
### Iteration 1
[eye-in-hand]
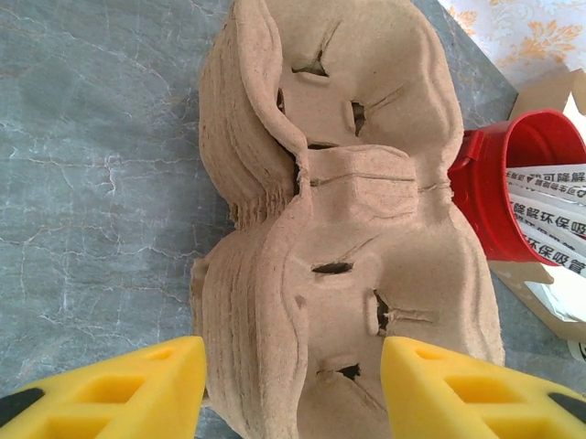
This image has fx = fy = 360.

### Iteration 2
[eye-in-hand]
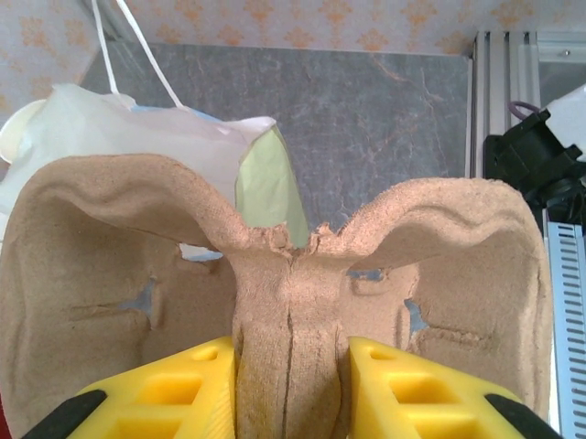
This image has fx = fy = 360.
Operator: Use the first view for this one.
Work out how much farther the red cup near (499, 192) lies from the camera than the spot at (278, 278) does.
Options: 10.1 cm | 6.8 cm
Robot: 6.8 cm
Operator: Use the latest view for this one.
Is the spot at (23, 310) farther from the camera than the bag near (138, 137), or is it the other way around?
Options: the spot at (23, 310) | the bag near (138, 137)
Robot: the bag near (138, 137)
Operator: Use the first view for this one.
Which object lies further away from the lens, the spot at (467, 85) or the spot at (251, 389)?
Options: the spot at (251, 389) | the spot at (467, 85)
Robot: the spot at (467, 85)
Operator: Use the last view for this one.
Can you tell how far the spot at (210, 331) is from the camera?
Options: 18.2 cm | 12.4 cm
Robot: 12.4 cm
